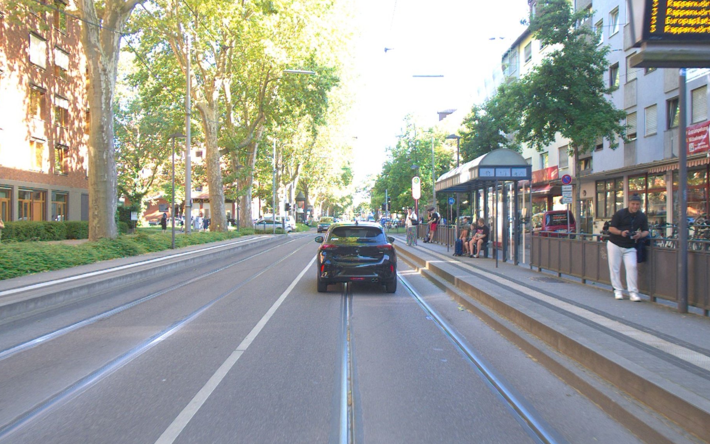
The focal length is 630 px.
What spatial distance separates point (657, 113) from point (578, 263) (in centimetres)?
1852

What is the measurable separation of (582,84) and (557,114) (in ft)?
5.46

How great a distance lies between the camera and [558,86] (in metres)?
26.5

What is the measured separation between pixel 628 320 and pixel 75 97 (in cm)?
4414

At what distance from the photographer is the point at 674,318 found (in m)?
7.71

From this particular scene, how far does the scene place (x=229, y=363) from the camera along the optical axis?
6.75 m

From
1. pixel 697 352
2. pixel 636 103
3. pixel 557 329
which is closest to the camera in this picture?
pixel 697 352

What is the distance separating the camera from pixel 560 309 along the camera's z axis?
329 inches

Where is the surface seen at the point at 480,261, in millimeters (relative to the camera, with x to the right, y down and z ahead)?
(3534, 1067, 17626)

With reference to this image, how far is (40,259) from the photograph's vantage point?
14667mm

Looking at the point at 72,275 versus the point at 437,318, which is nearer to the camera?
the point at 437,318

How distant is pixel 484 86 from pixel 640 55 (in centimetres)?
5278

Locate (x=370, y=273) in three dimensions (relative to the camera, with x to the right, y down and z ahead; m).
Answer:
(0.31, 0.98, 12.50)

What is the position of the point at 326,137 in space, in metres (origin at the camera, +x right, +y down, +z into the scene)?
(-3.29, -9.41, 73.01)

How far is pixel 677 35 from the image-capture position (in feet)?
19.9

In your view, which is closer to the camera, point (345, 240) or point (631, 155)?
point (345, 240)

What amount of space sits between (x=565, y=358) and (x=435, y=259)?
12.1 meters

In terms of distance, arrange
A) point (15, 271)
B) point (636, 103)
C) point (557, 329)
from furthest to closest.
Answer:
point (636, 103) → point (15, 271) → point (557, 329)

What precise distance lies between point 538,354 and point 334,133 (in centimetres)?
6666

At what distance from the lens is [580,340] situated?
6283 mm

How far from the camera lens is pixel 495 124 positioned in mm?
41735

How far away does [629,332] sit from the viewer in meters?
6.56

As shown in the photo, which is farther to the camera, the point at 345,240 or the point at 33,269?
the point at 33,269
